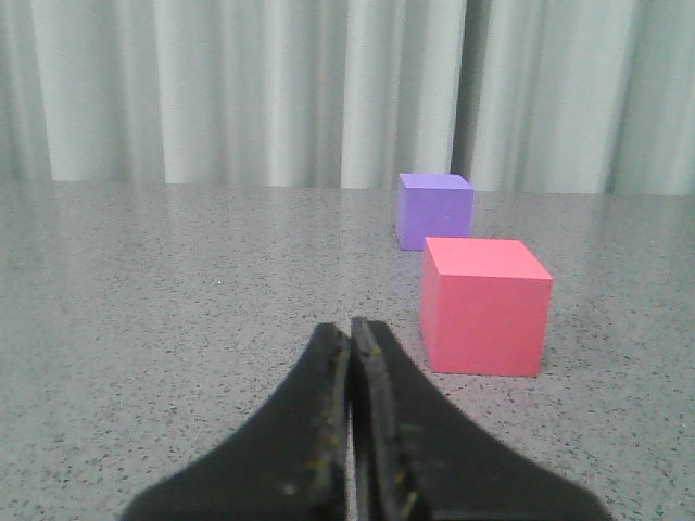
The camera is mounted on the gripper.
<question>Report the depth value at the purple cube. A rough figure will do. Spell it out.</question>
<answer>Forty-eight centimetres</answer>
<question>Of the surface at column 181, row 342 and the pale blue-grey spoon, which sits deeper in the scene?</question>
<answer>Not in view</answer>
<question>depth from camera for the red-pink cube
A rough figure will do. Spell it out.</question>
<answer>Twenty-nine centimetres</answer>
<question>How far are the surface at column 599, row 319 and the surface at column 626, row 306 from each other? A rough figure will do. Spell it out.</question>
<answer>Four centimetres</answer>
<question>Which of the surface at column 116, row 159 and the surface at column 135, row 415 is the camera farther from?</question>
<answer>The surface at column 116, row 159</answer>
